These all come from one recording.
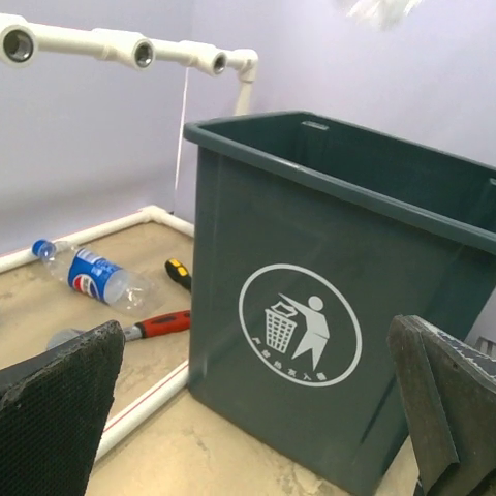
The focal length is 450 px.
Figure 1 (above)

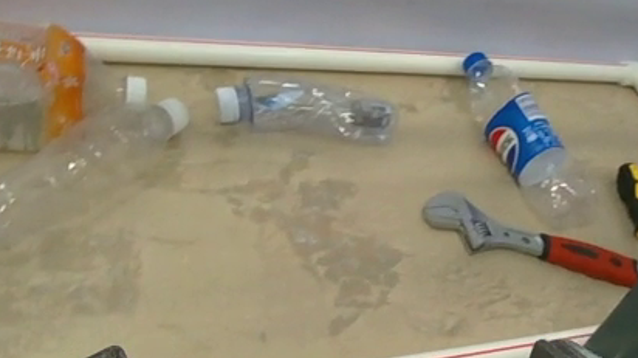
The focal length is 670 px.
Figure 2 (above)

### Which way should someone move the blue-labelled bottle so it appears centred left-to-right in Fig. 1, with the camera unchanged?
right

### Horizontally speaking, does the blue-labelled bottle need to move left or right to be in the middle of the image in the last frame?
left

